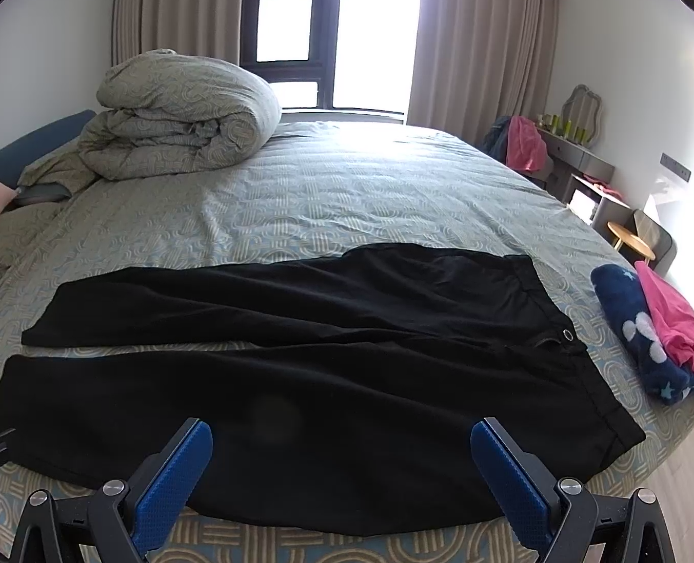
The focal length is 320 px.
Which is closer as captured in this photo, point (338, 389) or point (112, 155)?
point (338, 389)

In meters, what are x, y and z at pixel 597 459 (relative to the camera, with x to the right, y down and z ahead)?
(0.259, 0.170, 0.205)

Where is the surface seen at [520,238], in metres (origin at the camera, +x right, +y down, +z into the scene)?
(0.362, -0.100, 0.587)

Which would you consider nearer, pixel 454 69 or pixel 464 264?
pixel 464 264

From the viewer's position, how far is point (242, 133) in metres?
0.79

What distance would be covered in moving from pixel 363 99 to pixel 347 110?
185mm

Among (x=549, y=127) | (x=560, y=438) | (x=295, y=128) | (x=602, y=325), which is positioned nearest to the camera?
(x=560, y=438)

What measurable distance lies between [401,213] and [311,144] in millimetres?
650

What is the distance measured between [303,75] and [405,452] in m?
2.69

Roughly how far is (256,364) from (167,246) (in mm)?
352

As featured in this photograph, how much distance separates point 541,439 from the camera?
0.754 ft

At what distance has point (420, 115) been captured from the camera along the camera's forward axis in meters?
2.32

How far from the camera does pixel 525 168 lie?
1.87 metres

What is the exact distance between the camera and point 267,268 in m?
0.42

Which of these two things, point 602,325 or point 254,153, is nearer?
point 602,325

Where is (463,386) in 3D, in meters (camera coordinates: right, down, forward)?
(0.112, 0.098, 0.274)

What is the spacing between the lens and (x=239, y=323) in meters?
0.32

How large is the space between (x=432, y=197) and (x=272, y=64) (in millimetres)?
2142

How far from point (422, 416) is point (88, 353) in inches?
15.39

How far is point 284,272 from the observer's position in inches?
16.34

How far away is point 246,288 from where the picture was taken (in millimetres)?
376

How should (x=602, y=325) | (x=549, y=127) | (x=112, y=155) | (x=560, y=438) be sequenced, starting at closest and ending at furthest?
(x=560, y=438)
(x=602, y=325)
(x=112, y=155)
(x=549, y=127)

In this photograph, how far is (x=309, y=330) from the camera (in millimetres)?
321
